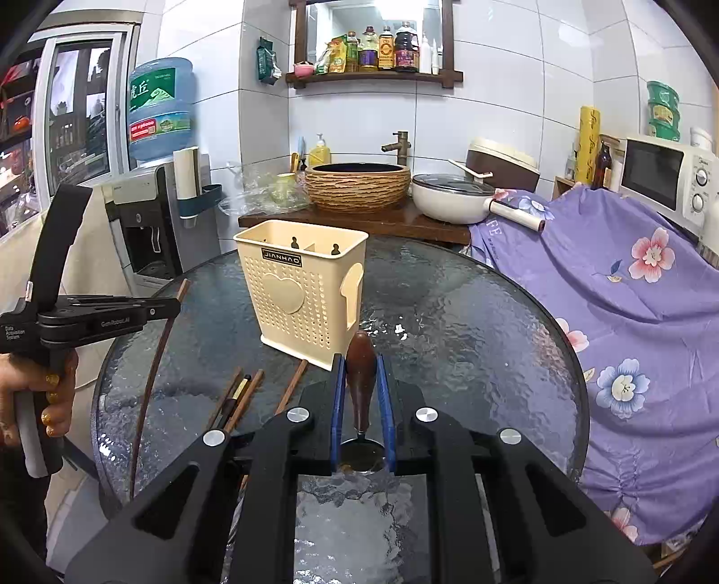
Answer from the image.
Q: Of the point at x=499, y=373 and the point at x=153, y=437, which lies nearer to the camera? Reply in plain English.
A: Of the point at x=499, y=373 and the point at x=153, y=437, the one in front from the camera's view is the point at x=153, y=437.
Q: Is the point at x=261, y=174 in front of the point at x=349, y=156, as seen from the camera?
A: yes
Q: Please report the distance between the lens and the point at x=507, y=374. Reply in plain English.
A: The distance from the camera to the point at x=507, y=374 is 31.2 cm.
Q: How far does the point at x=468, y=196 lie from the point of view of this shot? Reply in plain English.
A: The estimated depth of the point at x=468, y=196 from the camera is 73.0 cm.
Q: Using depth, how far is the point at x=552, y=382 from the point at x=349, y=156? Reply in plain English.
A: Going straight from the point at x=552, y=382 to the point at x=349, y=156 covers 117.3 cm.
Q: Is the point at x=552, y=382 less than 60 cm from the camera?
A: yes
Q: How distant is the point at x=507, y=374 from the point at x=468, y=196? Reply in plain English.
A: The 3D distance between the point at x=468, y=196 and the point at x=507, y=374 comes to 58.0 cm.
